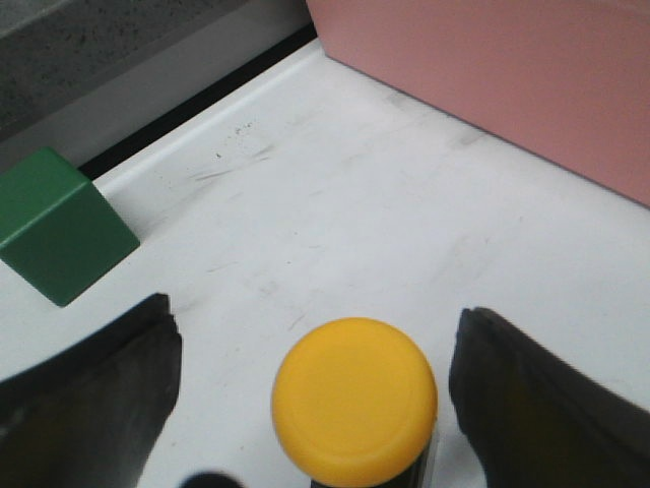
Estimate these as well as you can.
Between the point at 541,123 and the point at 322,400, the one closer to the camera is the point at 322,400.
The point at 576,87 sits 19 cm from the camera.
Looking through the camera, the point at 198,221 is about 27 cm away.
The distance separating the point at 322,400 and the point at 102,370 is roughly 5 cm.
The point at 474,254 sits 22 cm from the camera.
From where the picture was taken, the point at 102,370 is about 8 cm away.
The z-distance from the camera to the point at 302,180 is 27 cm.
The point at 576,87 lies at a distance from the point at 541,123 of about 3 cm.
